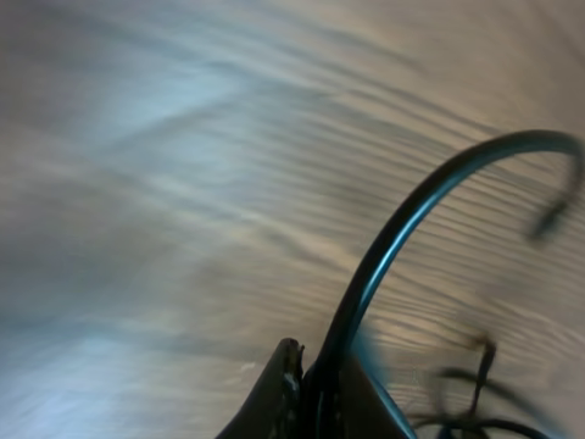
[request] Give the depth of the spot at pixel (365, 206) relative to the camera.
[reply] 23.8 cm
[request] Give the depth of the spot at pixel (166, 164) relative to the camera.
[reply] 18.4 cm
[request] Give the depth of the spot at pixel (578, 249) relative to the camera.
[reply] 35.8 cm
